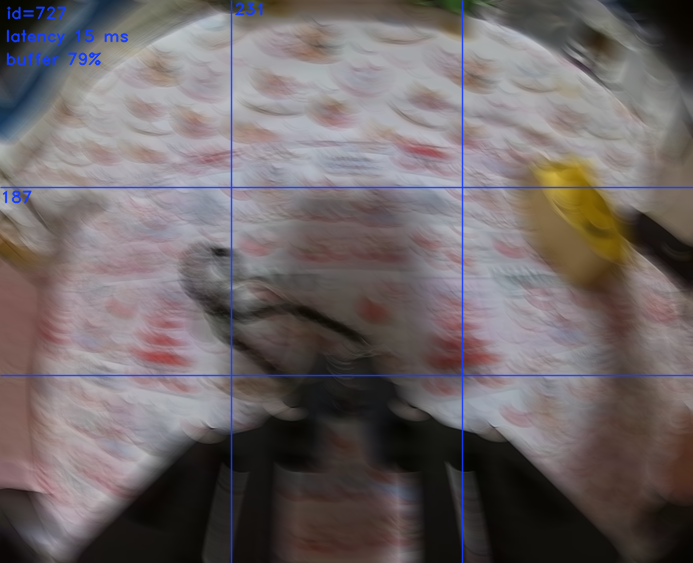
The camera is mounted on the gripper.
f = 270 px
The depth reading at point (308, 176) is 18.4 centimetres.
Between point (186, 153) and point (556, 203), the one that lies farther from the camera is point (186, 153).
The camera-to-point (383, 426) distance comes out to 7.1 centimetres.
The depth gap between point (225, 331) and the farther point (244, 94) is 3.4 centimetres.
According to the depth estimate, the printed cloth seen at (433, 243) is 16.7 centimetres from the camera.
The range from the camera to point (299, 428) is 7.0 centimetres.
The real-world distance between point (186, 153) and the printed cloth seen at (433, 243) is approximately 25.5 centimetres.
